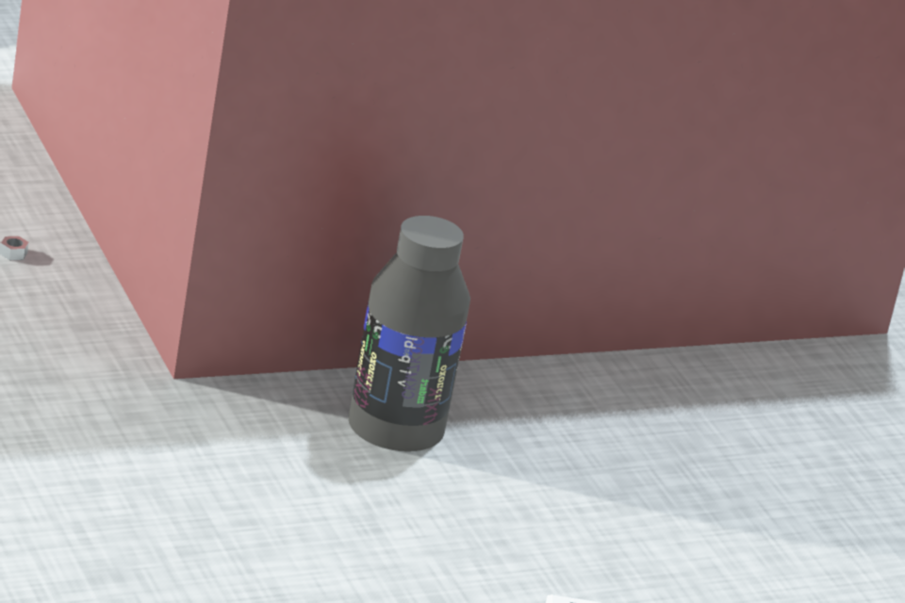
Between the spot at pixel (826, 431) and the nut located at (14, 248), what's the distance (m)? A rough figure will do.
0.4

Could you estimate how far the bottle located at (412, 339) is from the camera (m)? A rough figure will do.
1.7

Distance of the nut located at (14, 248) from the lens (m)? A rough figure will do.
1.8

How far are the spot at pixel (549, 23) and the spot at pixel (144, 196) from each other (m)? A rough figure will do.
0.2

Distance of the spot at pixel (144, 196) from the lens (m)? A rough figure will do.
1.8

